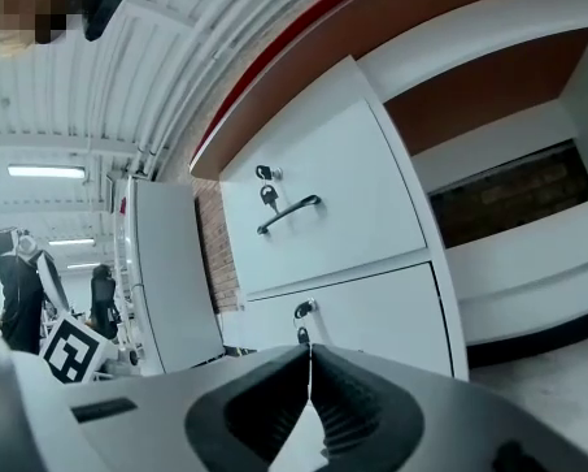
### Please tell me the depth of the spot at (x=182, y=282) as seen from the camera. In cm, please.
143.0 cm

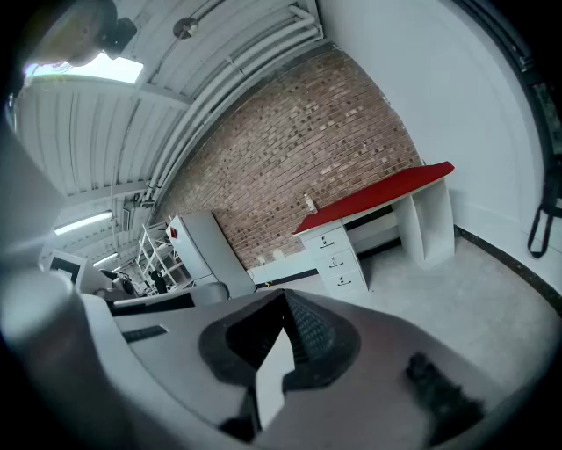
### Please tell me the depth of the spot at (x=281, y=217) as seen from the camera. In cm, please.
163.3 cm

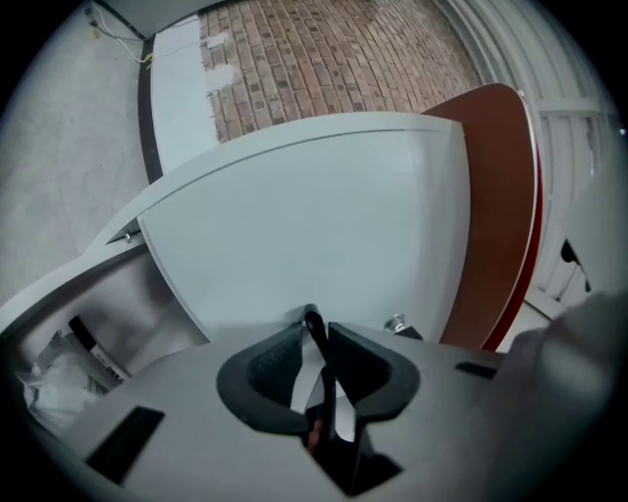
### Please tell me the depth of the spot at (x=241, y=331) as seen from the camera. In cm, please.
11.0 cm

